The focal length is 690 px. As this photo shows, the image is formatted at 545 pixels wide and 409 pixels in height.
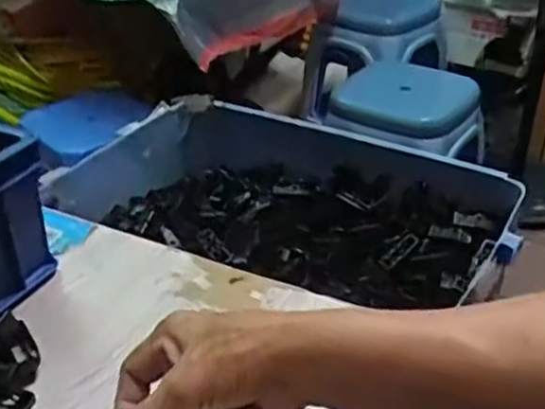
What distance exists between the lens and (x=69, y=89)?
1.852 metres

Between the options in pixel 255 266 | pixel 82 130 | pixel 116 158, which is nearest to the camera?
pixel 255 266

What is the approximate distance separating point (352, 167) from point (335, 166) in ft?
0.075

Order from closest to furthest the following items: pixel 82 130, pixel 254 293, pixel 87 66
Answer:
pixel 254 293
pixel 82 130
pixel 87 66

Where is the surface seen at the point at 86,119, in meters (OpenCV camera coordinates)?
(-0.425, -0.194, 1.572)

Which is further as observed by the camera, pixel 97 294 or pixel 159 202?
pixel 159 202

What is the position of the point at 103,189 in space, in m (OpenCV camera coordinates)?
(-0.217, -0.019, 0.882)

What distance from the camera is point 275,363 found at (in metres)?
0.385

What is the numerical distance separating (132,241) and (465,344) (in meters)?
0.334

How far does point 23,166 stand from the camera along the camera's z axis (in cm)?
52.3

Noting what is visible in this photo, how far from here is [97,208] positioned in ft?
2.882

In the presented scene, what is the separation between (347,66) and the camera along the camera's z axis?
6.504 ft

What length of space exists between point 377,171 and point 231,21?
0.815 metres

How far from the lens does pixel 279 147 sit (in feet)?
2.995

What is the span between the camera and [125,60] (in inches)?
68.56

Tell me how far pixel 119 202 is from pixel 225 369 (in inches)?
21.62

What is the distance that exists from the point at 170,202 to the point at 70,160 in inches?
28.39

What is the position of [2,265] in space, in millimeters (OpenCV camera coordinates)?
(-206, 46, 522)

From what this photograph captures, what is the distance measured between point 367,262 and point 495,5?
51.93 inches

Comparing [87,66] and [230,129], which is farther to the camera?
[87,66]

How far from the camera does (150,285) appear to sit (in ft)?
1.856

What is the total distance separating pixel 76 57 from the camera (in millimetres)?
1793

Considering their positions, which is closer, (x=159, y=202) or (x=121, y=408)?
(x=121, y=408)
